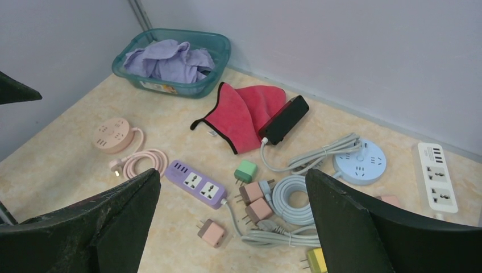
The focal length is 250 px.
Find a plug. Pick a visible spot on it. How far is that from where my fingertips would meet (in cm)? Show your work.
Where the fingertips would meet: at (234, 172), depth ≈ 14.9 cm
Plug: at (211, 232), depth ≈ 50.5 cm
Forward = object depth - fingertip depth = 50.5 - 14.9 = 35.6 cm
Right of the fingertips ≈ -5.7 cm
Down from the fingertips ≈ 17.4 cm
Total distance = sqrt(forward^2 + right^2 + down^2) = sqrt(35.6^2 + (-5.7)^2 + 17.4^2) = 40.0 cm
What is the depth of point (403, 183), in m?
0.54
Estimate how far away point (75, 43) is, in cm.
80.0
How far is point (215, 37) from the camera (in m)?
0.79
